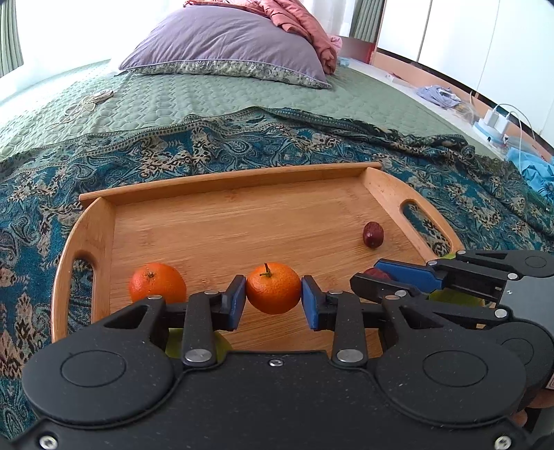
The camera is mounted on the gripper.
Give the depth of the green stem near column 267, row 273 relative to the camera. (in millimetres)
137 millimeters

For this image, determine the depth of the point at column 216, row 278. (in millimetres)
197 millimeters

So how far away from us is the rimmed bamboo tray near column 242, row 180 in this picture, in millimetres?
274 millimeters

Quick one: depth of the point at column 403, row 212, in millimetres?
287 millimeters

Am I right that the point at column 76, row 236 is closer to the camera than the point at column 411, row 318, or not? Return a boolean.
false

